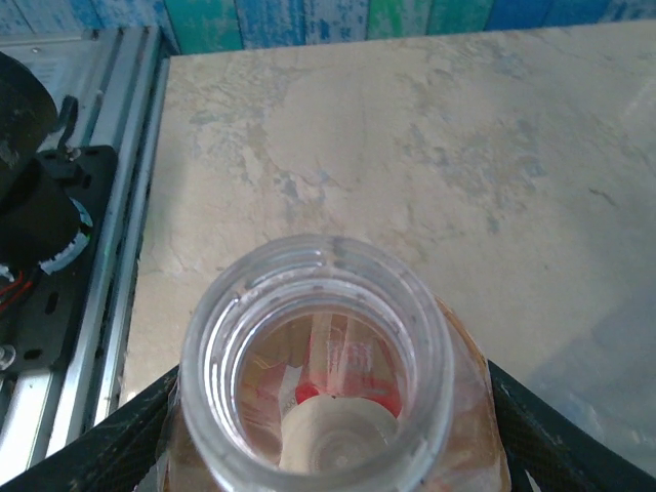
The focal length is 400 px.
<question>how far behind the amber bottle located at (320,349), depth-wise, is the metal rail located at (113,205) (centimeters)?</question>
<answer>Approx. 22.6 cm.</answer>
<question>How long would a straight line from the metal rail located at (113,205) to the amber bottle located at (320,349) be (centimeters)?</question>
<answer>Approx. 29.0 cm.</answer>
<question>I'd like the distance from the camera to the spot at pixel (145,297). Measure in centimeters.</question>
<answer>Approx. 27.8 cm.</answer>
<question>Judging from the image, how far is the spot at pixel (45,207) from the spot at pixel (145,297) (centimeters)?</question>
<answer>Approx. 8.5 cm.</answer>
<question>Can you tell me which is farther away, the spot at pixel (370,16) or the spot at pixel (45,207)?</question>
<answer>The spot at pixel (370,16).</answer>
<question>Which has more distance from the camera: the spot at pixel (377,363) or the spot at pixel (540,274)?</question>
<answer>The spot at pixel (540,274).</answer>
